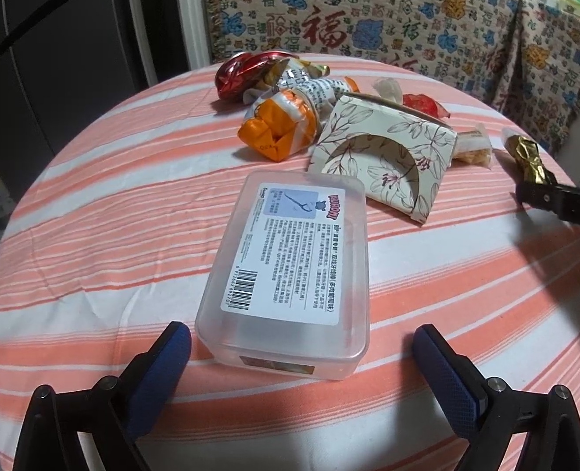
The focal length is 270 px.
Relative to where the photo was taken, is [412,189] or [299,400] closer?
[299,400]

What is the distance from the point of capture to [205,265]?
0.129m

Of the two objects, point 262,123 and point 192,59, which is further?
point 192,59

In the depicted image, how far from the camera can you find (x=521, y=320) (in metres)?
0.101

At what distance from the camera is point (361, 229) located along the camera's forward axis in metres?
0.104

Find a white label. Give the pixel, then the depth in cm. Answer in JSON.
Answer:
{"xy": [288, 254], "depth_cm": 9.7}

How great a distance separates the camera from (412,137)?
0.428 feet

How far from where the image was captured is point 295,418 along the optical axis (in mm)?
84

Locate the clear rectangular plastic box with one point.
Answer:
[290,276]

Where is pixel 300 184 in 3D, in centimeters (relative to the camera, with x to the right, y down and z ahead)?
(0.5, -2.2, 11.8)

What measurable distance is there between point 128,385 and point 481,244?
0.184m

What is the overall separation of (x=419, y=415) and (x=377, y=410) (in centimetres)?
1.9

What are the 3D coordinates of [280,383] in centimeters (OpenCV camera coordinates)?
(-0.4, 5.7, 9.3)

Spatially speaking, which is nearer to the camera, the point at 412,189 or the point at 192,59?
the point at 412,189

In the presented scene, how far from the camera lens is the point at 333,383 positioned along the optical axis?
92 millimetres

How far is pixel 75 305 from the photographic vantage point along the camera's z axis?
112 millimetres

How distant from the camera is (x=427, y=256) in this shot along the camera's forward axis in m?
0.129

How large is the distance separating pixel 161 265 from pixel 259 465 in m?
0.104

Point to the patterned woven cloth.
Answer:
(391, 17)

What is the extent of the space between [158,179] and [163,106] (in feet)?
0.485
